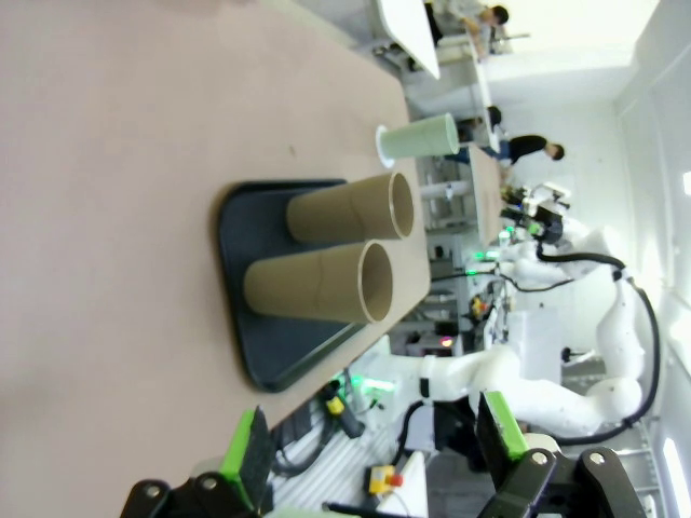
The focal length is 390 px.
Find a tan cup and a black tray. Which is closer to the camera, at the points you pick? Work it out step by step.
Tan cup: at (339, 283), depth ≈ 37.2 cm
Black tray: at (282, 348), depth ≈ 50.6 cm
Compare the depths: 37.2 < 50.6
Answer: tan cup
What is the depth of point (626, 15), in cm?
257.2
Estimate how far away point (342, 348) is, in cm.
64.0
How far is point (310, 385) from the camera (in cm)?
55.4
